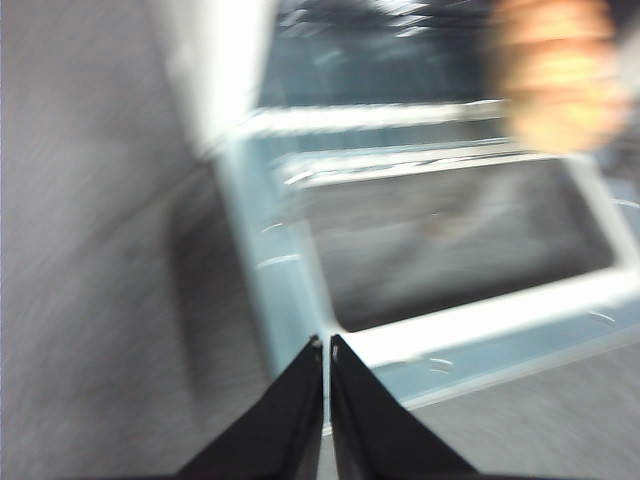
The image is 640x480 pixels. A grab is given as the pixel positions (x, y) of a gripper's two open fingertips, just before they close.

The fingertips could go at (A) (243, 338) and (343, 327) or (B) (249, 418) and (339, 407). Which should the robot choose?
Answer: A

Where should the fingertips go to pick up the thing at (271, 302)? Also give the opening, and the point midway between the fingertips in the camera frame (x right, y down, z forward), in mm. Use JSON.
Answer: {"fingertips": [[235, 315], [342, 304]], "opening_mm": 64, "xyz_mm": [-21, 40, 264]}

